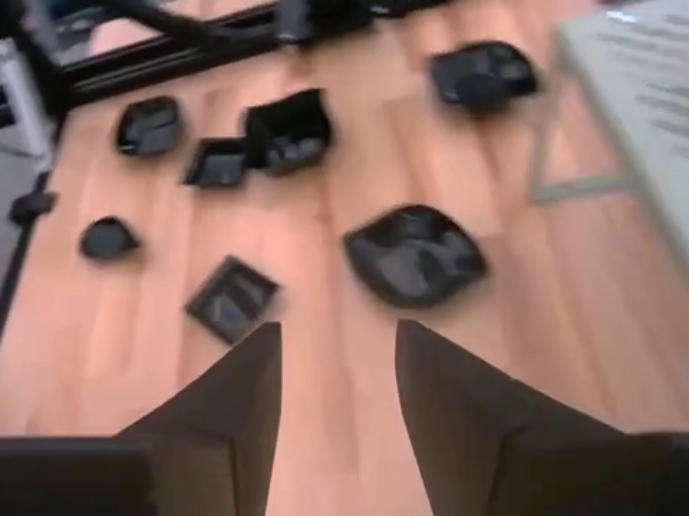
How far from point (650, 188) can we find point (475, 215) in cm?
18.2

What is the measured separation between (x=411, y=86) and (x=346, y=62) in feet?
0.280

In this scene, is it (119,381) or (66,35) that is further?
(66,35)

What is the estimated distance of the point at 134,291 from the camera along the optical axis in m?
0.409

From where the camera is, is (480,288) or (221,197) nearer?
(480,288)

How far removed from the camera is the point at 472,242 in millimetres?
347

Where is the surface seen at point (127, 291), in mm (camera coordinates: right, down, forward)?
(-200, 31, 410)

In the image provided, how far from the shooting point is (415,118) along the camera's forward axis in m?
0.449

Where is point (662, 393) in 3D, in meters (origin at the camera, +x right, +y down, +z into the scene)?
(0.191, 0.082, 0.300)

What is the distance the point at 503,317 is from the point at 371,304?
94 millimetres

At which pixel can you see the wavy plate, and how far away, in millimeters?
(412, 257), 351 millimeters

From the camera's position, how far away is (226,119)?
50.1 cm

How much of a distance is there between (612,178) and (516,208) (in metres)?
0.074

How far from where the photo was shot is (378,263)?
0.353 meters

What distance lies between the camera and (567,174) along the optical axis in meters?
0.390

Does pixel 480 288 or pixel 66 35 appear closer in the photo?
pixel 480 288

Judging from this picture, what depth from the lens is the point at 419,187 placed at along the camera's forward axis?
16.09 inches

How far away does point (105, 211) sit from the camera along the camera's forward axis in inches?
18.42
